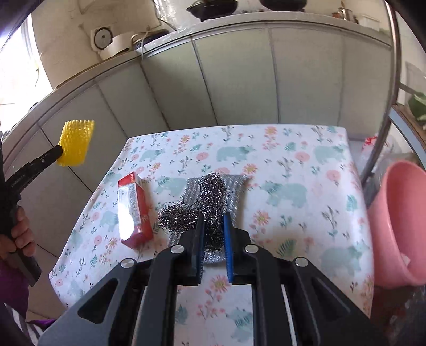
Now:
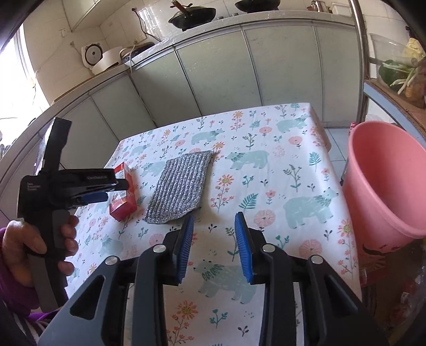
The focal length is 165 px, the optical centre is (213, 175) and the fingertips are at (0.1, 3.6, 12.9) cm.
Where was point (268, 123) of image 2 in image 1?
[304, 147]
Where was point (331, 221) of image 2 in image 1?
[358, 274]
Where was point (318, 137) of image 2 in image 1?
[356, 176]
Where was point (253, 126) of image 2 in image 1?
[288, 149]
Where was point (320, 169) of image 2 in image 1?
[356, 218]
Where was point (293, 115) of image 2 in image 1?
[330, 141]
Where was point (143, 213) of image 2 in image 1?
[162, 243]
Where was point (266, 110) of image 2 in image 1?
[301, 131]
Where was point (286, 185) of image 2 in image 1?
[324, 232]
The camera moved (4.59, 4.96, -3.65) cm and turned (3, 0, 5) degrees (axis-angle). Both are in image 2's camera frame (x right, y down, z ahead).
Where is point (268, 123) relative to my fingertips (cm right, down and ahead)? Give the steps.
In image 1: (304, 147)
Lens distortion: too large to triangulate
Depth by eye ~ 28.0 cm
Right of the camera ~ 10.1 cm
Down from the camera ~ -9.6 cm
Offset = (right, down, depth) - fingertips = (10.1, -9.6, 28.0) - (0.1, 3.6, 12.9) = (10.0, -13.2, 15.1) cm
Between the fingers? no
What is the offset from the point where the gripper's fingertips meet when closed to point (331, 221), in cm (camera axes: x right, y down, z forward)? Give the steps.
In image 1: (358, 274)
Lens distortion: too large to triangulate
Depth by eye ~ 12.7 cm
Right of the camera ~ 11.6 cm
Down from the camera ~ 4.6 cm
Offset = (right, down, depth) - fingertips = (11.6, 4.6, 12.7) - (0.1, 3.6, 12.9) = (11.5, 1.0, -0.2) cm
Between the fingers? no
